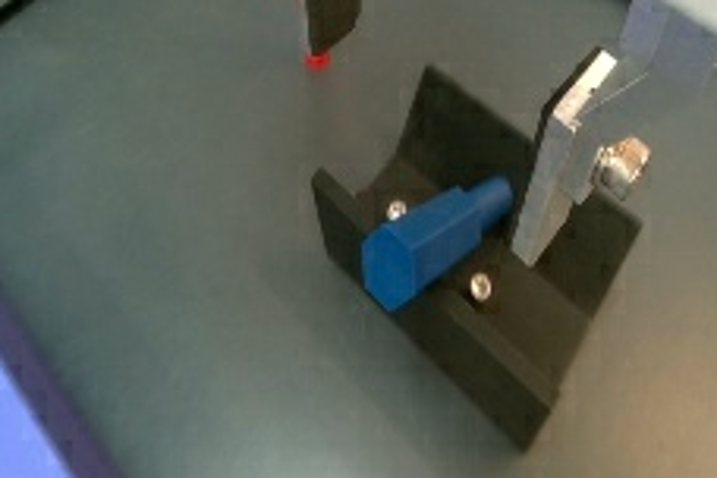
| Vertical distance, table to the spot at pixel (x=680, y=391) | 0.000m |
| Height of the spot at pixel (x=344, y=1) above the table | 0.117m |
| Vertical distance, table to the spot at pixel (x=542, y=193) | 0.128m |
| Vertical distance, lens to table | 0.223m |
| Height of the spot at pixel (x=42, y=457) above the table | 0.054m |
